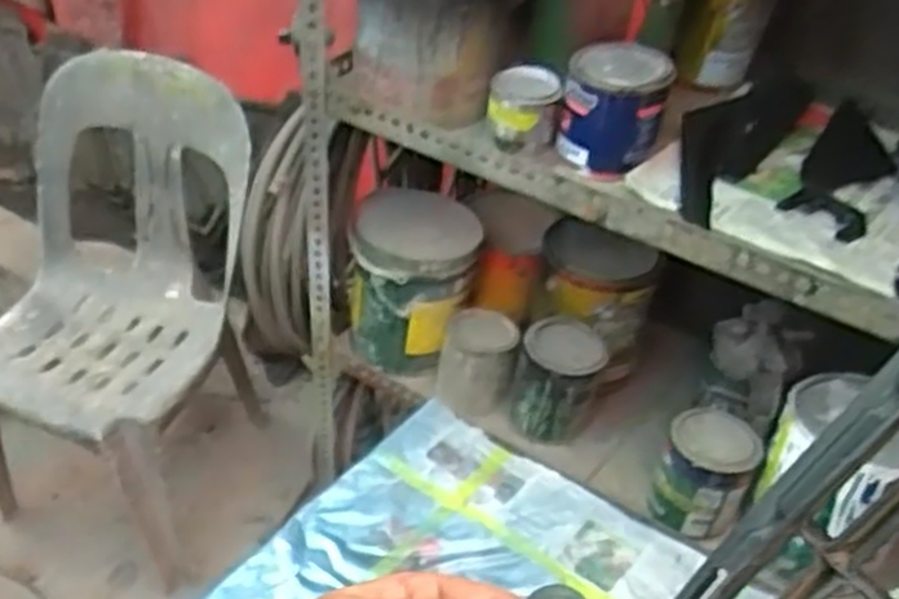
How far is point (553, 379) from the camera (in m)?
1.173
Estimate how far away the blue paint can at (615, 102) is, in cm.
96.5
